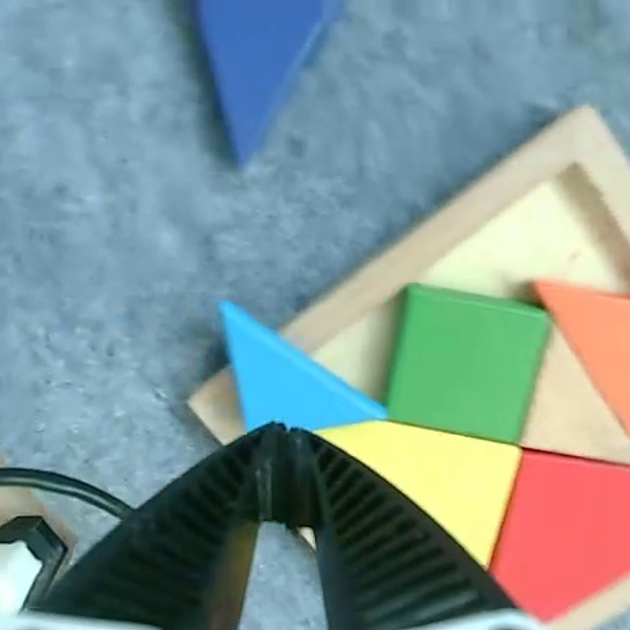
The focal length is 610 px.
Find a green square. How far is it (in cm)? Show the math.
Location: (467, 356)
Edge pixels: (395, 349), (535, 377)
Size in the image = sqrt((535 - 395)^2 + (377 - 349)^2) = 143 px
Real size ≈ 3.5 cm
Distance = focal length * real size / size in the image = 610 * 3.5 / 143 = 14.9 cm
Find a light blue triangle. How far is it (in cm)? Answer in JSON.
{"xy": [283, 387], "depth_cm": 14.8}
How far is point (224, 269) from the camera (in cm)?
15.5
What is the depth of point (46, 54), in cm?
14.3
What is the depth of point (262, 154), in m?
0.15
